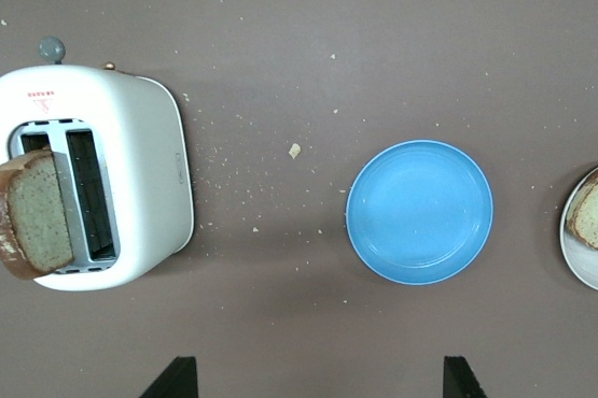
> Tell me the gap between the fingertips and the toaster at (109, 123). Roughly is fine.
35 centimetres
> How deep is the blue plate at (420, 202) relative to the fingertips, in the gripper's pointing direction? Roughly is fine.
42 centimetres
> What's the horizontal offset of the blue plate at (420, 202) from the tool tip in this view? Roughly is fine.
11 centimetres right
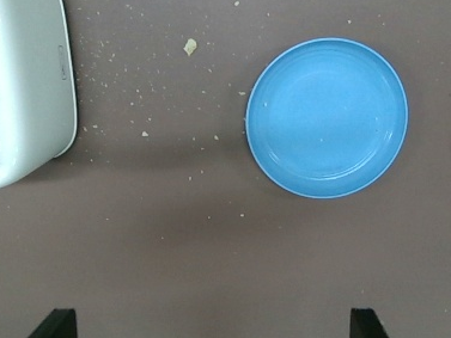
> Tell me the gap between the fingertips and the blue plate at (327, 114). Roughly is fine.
45 centimetres
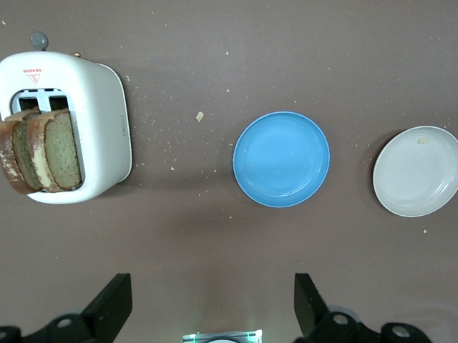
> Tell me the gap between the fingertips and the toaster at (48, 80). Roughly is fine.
38 centimetres
